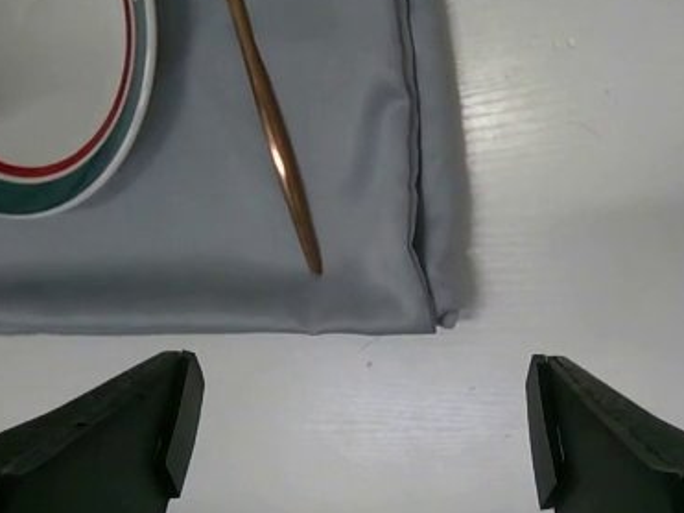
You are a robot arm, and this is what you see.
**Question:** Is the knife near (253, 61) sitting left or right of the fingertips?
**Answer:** left

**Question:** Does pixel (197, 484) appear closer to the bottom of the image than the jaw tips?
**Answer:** yes

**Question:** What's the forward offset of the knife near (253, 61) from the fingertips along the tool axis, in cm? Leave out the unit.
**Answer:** 21.6

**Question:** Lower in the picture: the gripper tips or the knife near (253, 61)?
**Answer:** the gripper tips

